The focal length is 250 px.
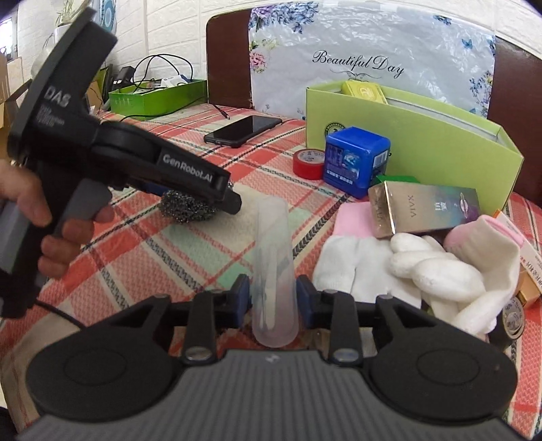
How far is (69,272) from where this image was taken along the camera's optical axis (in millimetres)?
168

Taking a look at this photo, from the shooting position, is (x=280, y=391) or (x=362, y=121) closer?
(x=280, y=391)

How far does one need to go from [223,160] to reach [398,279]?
0.868 ft

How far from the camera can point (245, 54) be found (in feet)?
1.595

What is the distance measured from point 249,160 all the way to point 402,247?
9.09 inches

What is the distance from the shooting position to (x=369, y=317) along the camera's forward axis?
3.39 inches

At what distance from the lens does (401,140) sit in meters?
0.248

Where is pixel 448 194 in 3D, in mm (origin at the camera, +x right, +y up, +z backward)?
(158, 22, -185)

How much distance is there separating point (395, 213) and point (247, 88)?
503 mm

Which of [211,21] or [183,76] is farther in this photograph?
[183,76]

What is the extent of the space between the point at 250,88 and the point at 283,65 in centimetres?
10.9

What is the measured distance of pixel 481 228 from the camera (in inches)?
4.61

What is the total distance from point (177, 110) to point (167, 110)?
2.8 centimetres

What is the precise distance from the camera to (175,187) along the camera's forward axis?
14.4 centimetres

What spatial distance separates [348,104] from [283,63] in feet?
0.867

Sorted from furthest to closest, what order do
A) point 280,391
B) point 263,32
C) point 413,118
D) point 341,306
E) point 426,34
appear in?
1. point 263,32
2. point 426,34
3. point 413,118
4. point 341,306
5. point 280,391

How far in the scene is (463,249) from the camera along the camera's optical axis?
0.145m

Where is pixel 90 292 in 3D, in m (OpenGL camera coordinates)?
(-0.143, -0.057, -0.155)

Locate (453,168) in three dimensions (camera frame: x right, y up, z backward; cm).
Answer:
(20.1, 5.6, -22.2)

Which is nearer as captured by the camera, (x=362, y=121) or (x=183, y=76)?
(x=362, y=121)

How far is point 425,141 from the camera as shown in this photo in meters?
0.230

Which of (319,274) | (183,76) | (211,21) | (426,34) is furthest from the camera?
(183,76)

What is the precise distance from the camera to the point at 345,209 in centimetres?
22.1
